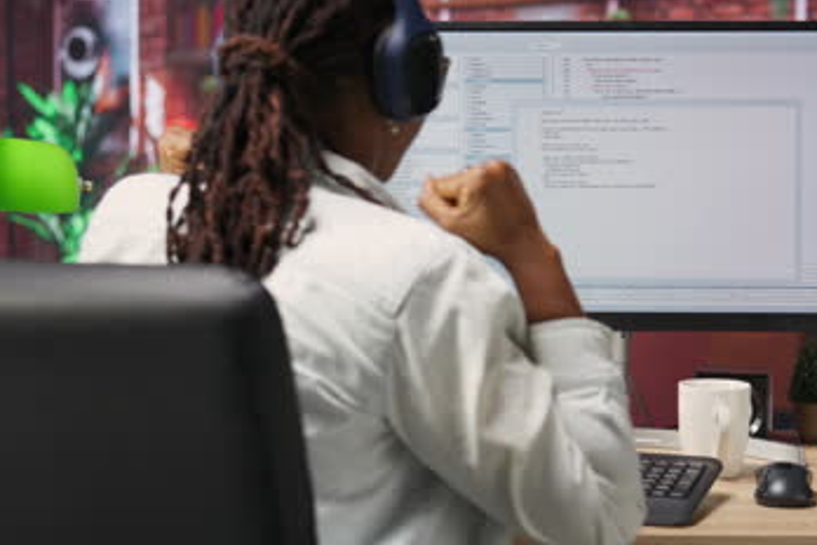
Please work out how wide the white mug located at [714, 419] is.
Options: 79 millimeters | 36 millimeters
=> 79 millimeters
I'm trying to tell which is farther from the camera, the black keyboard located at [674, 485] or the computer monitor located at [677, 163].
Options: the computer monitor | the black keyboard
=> the computer monitor
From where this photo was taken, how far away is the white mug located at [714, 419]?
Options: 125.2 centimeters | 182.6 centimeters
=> 182.6 centimeters
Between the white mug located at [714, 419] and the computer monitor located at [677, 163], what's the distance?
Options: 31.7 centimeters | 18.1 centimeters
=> 31.7 centimeters
